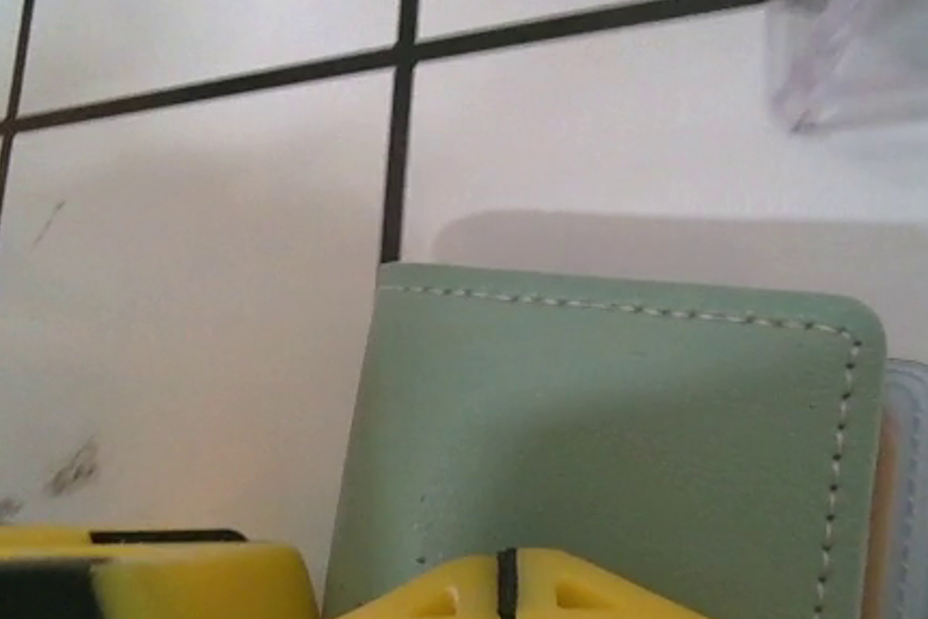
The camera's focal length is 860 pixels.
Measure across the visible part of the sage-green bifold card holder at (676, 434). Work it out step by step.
Actual size ≈ 5.4 cm
Opposite edges: (356, 426), (871, 493)
Size in the image = √((871 - 356)² + (493 - 426)²) = 519 px
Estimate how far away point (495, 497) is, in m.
0.09
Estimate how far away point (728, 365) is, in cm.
8.0
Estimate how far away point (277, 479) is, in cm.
11.9
